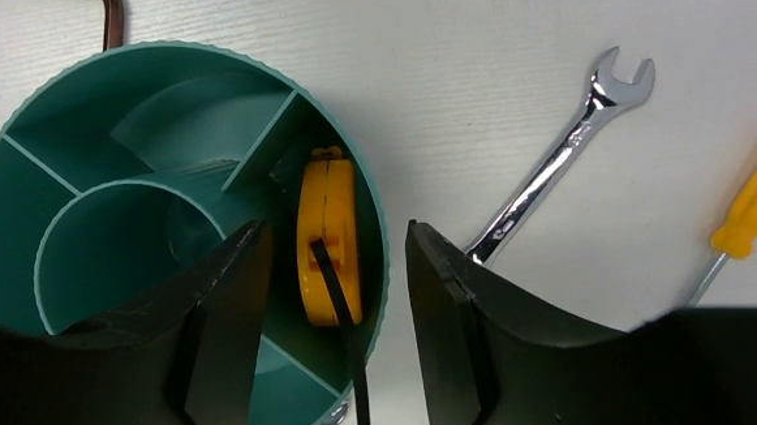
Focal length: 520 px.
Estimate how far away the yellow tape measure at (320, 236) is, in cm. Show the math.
Real size ≈ 2.0 cm
Edges: (297, 238), (356, 235)
Apparent size = √((356 - 297)² + (238 - 235)²) = 59 px
Distance = focal length · real size / apparent size = 520 · 2.0 / 59 = 17.6 cm
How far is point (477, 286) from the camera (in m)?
0.092
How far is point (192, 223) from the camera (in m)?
0.241
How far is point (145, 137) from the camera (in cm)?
23.8
